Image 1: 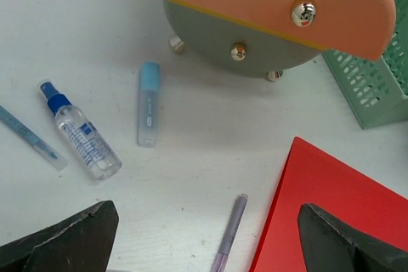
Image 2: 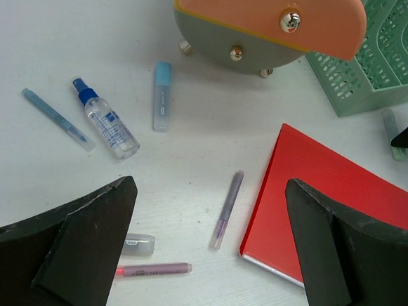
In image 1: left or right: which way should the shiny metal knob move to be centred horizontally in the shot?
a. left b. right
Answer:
a. left
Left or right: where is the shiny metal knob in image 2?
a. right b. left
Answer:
a. right
